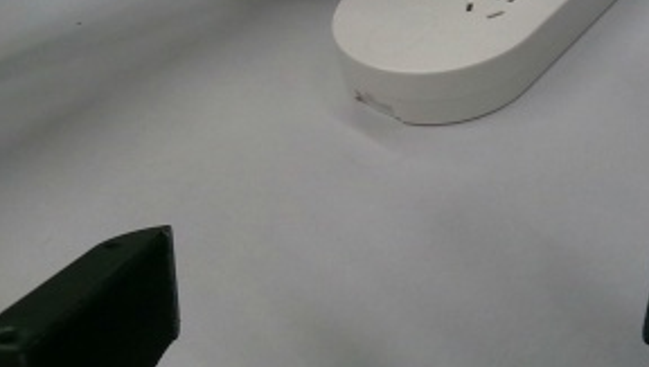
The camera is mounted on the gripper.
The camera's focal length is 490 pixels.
depth from camera for point (352, 21)
Use cm.
Answer:
23.2 cm
Say the depth of point (575, 147). Use cm.
Answer:
19.0 cm
What is the distance between the camera and point (492, 246) in cm?
Answer:
17.3 cm
Report the point-to-point distance between point (526, 160) and point (438, 154). Use cm.
Answer:
3.6 cm
